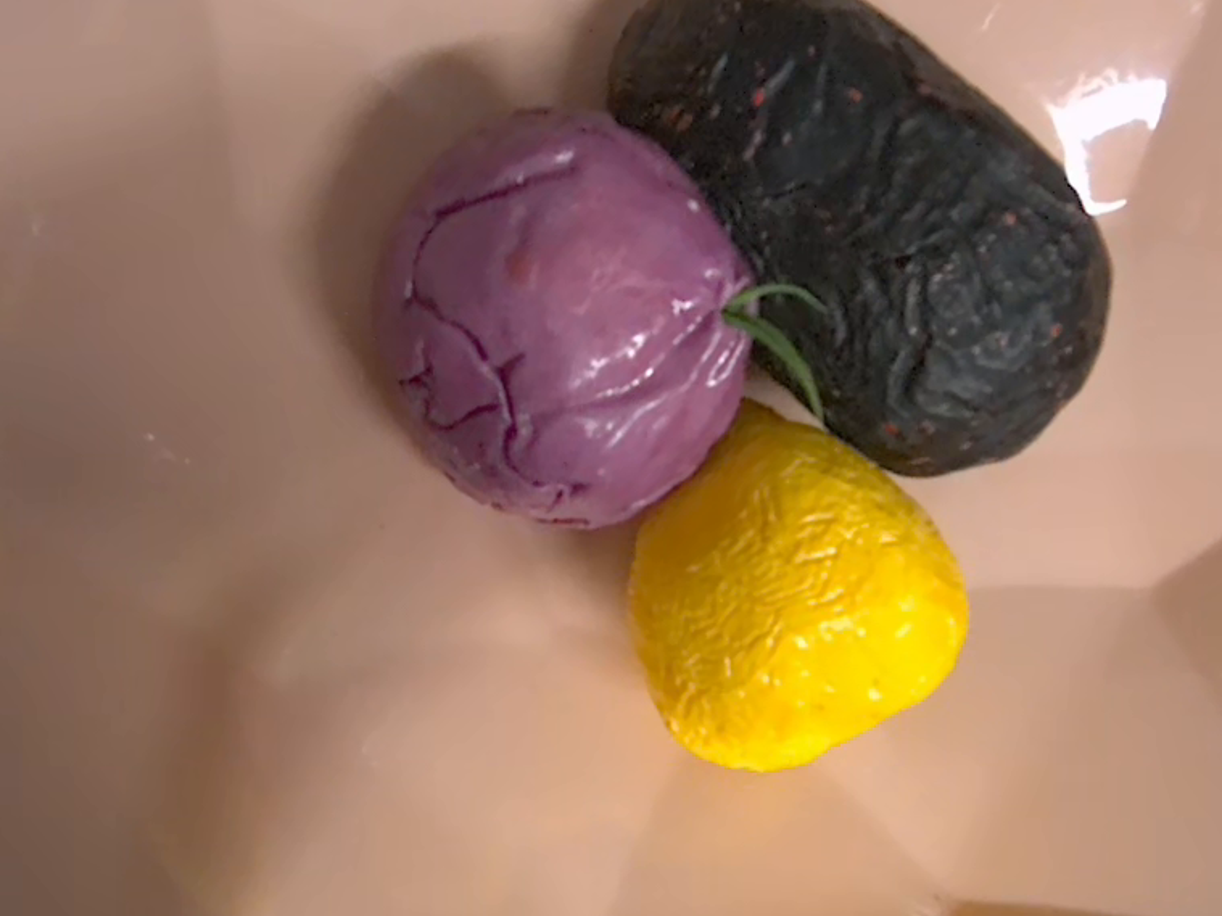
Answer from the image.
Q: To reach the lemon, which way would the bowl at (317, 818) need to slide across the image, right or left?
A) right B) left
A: A
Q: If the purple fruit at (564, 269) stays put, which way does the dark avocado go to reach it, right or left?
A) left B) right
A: A
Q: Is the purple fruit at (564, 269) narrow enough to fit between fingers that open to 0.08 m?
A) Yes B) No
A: A
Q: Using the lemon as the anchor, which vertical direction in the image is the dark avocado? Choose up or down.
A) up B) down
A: A
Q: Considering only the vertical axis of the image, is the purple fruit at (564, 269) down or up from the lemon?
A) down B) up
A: B
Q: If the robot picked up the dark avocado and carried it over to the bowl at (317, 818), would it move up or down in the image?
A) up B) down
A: B
